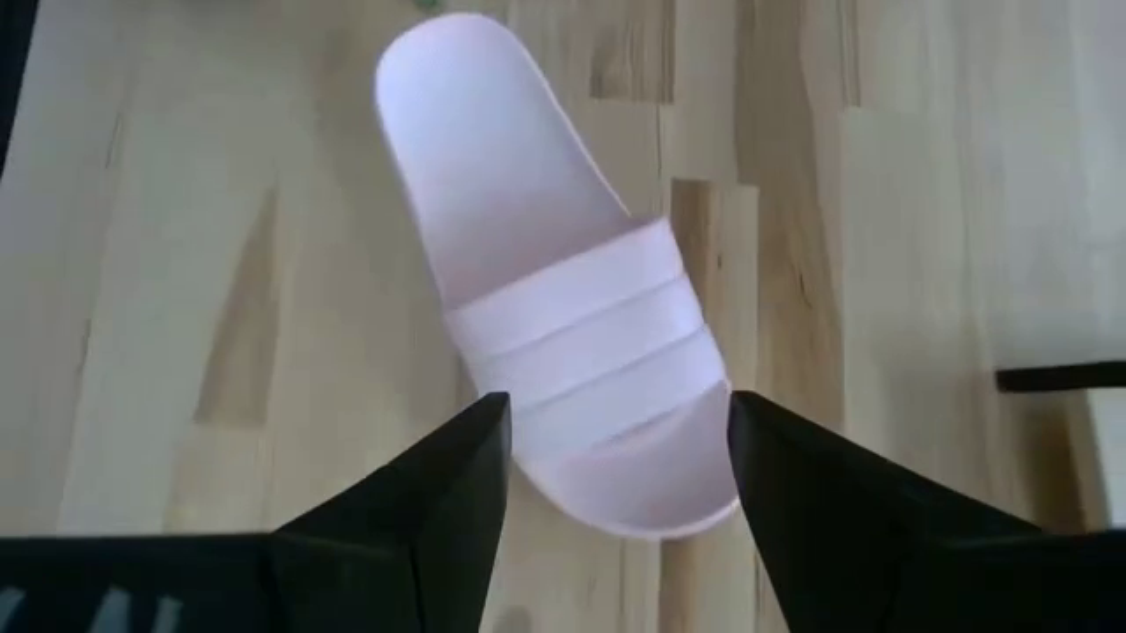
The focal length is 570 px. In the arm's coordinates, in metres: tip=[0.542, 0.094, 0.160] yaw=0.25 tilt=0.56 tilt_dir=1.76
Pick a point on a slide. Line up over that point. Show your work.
Slide: at (555, 334)
Going straight down, the gripper lands at: (589, 424)
Gap right in the image ≈ -0.014 m
Gap up in the image ≈ 0.033 m
Image right, in the arm's axes = (cos(yaw), sin(yaw)) = (cos(0.25), sin(0.25)) = (0.969, 0.247)
Image up, in the arm's axes = (-sin(yaw), cos(yaw)) = (-0.247, 0.969)
Move = gap right × image right + gap up × image up = -0.014 × (0.969, 0.247) + 0.033 × (-0.247, 0.969) = (-0.022, 0.029) m
Target = tip + move = (0.542, 0.094) + (-0.022, 0.029) = (0.520, 0.123) m
Length of the move = √((-0.022)² + 0.029²) = 0.036 m
Already lined up (within 0.02 m)? 0.036 ≥ 0.02, so no
